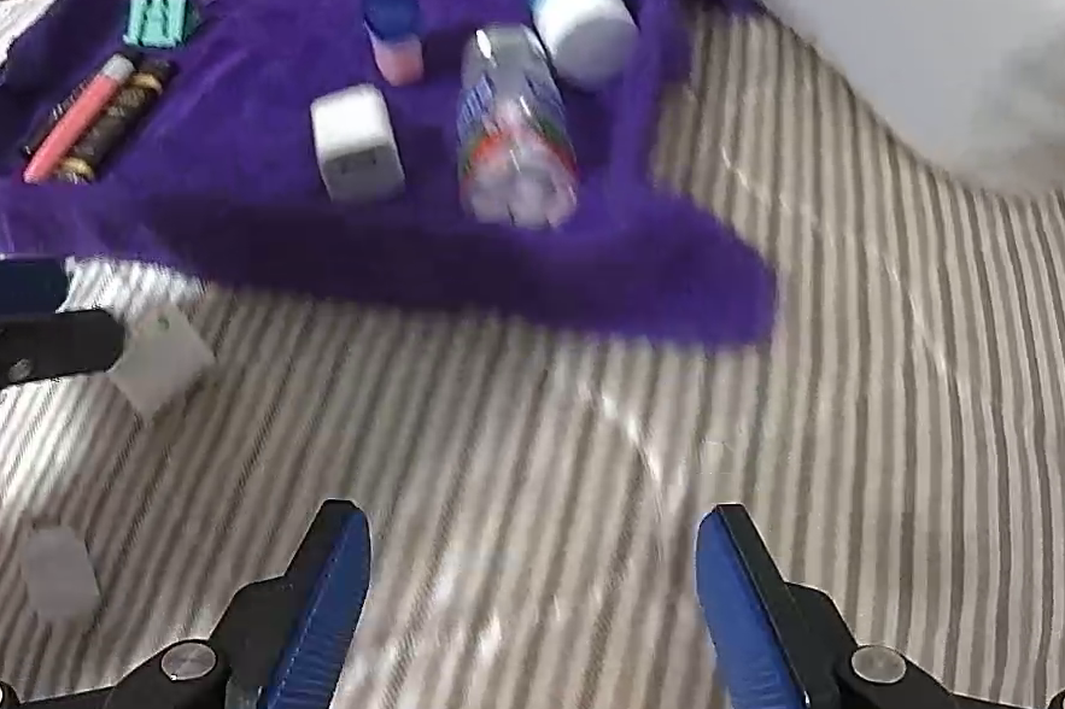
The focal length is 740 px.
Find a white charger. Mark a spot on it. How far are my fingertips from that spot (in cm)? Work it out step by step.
Where the fingertips would meet: pixel (540, 532), depth ≈ 12.9 cm
White charger: pixel (353, 138), depth ≈ 23.9 cm
Forward = object depth - fingertip depth = 23.9 - 12.9 = 11.0 cm
Right of the fingertips ≈ -6.2 cm
Down from the fingertips ≈ -10.1 cm
Distance = sqrt(forward^2 + right^2 + down^2) = sqrt(11.0^2 + (-6.2)^2 + (-10.1)^2) = 16.2 cm
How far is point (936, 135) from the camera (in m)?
0.238
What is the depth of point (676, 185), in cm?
25.7
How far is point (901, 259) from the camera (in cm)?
23.2
